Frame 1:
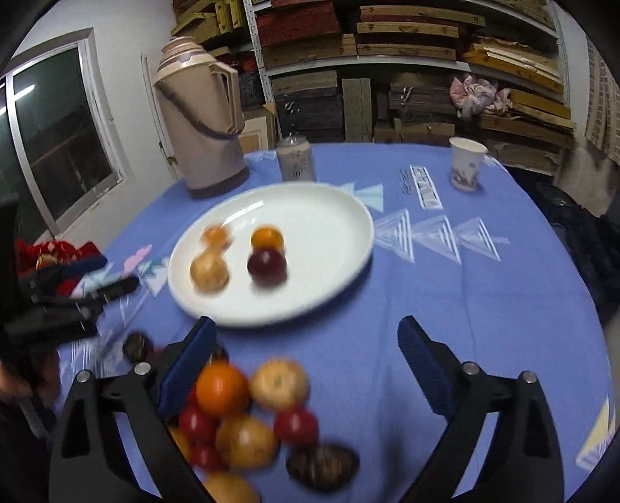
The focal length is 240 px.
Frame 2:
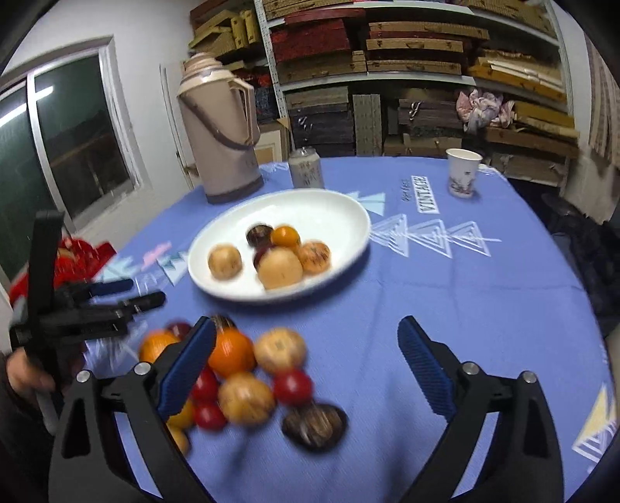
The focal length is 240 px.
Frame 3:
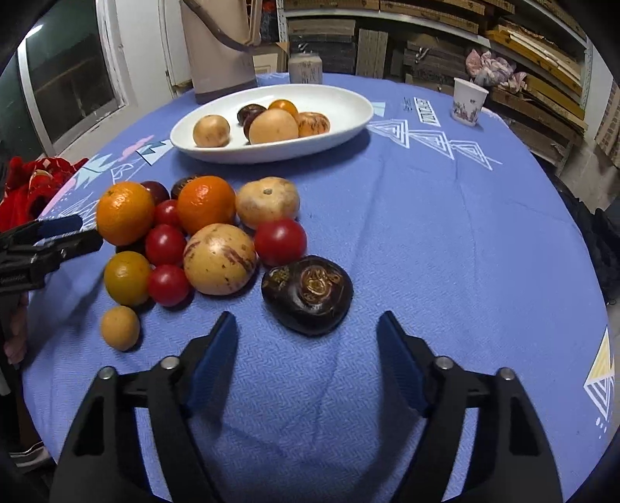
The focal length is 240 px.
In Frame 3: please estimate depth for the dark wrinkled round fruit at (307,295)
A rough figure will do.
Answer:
5 in
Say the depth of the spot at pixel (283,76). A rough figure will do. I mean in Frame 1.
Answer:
43 in
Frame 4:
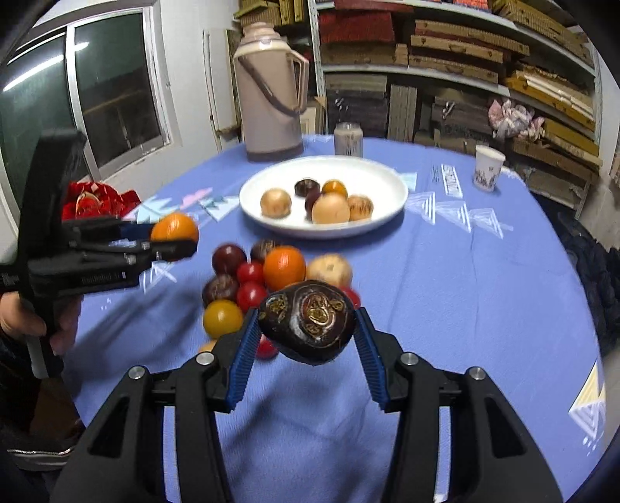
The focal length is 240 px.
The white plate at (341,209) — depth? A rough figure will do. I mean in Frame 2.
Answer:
14 in
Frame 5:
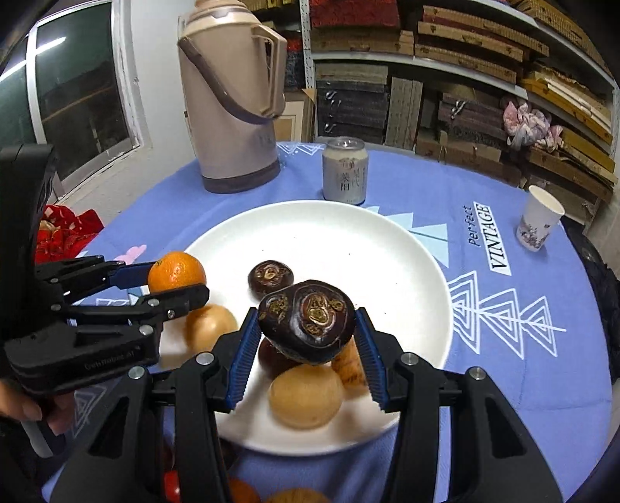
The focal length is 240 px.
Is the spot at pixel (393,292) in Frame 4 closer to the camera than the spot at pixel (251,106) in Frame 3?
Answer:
Yep
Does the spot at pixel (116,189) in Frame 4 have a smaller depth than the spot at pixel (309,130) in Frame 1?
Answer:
Yep
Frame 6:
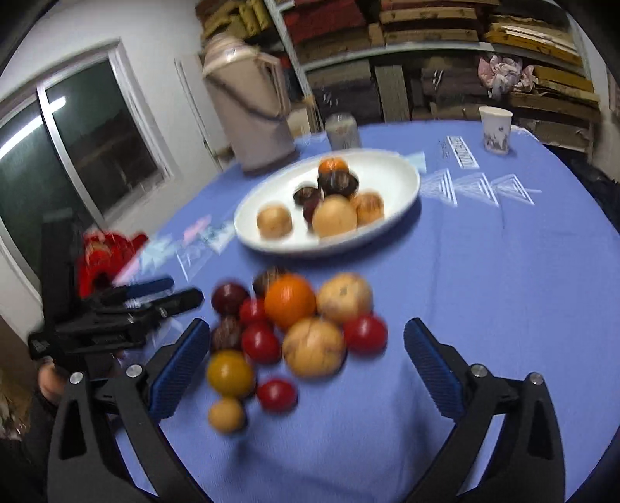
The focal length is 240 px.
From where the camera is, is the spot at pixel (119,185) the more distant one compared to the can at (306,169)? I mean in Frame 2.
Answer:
Yep
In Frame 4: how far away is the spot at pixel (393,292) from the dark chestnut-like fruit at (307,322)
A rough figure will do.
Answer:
6 in
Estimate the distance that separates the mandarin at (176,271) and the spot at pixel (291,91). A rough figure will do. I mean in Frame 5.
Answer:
52 in
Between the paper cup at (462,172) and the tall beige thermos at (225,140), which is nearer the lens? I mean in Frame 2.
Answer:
The paper cup
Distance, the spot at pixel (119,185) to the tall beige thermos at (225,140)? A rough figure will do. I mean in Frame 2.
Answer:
47 in
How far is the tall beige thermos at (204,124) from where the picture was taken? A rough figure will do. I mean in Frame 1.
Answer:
15 in
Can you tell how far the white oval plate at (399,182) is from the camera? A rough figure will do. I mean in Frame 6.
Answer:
12 in
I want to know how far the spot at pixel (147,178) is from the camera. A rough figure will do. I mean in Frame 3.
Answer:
9 in
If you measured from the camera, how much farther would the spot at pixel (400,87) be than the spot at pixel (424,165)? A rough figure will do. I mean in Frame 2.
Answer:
19 in
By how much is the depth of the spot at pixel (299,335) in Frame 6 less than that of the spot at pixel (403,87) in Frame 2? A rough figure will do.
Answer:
34 in
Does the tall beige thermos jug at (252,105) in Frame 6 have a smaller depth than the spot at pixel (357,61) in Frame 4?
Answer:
Yep
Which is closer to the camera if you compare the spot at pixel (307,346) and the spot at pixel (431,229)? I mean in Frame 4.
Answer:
The spot at pixel (307,346)
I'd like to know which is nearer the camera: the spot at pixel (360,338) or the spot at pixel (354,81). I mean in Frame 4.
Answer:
The spot at pixel (360,338)
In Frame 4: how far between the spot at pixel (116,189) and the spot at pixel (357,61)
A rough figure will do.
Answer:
61 in
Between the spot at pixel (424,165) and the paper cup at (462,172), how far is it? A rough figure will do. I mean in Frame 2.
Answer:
8 in
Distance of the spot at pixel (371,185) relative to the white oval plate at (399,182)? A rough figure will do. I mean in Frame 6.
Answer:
2 in
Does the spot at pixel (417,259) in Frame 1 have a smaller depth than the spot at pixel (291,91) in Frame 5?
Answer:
Yep
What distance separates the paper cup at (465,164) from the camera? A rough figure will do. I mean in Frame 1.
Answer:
13 in
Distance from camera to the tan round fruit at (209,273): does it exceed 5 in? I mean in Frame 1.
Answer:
Yep
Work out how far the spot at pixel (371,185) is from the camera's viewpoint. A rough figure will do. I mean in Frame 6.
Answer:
13 in
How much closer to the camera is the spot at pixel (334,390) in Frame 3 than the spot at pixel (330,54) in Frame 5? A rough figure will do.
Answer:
31 in
